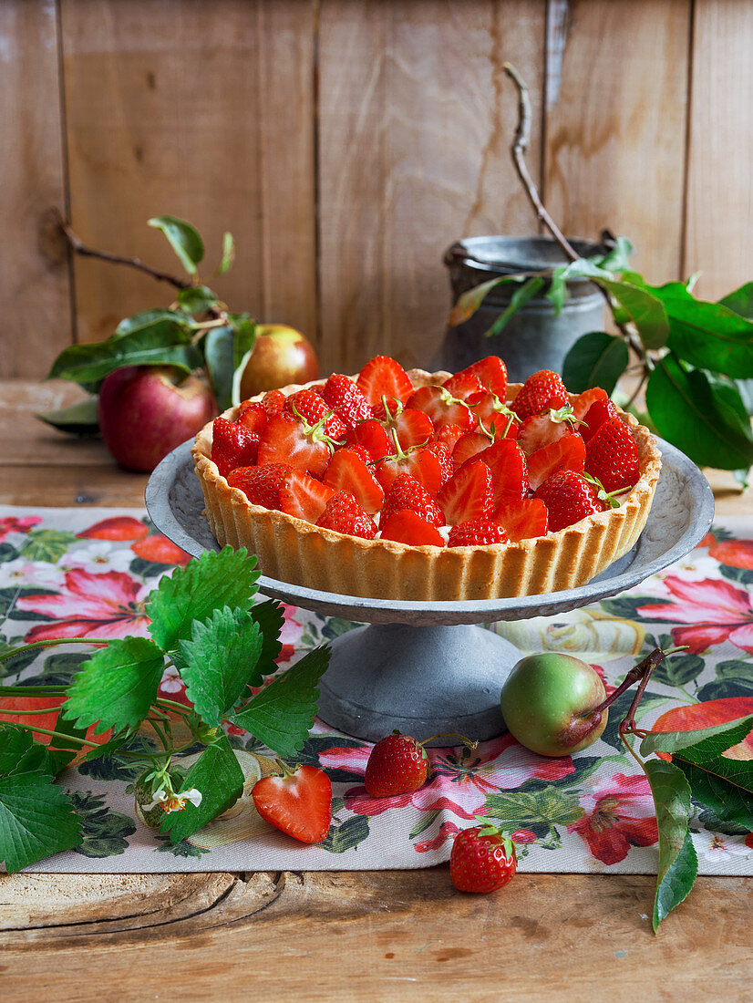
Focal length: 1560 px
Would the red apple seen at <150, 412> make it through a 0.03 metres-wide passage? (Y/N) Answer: N.
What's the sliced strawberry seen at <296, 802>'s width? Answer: 0.039 metres.
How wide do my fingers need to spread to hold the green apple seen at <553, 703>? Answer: 0.053 metres.
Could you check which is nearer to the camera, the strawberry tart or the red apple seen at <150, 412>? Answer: The strawberry tart.
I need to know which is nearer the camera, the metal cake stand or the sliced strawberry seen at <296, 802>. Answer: The sliced strawberry.
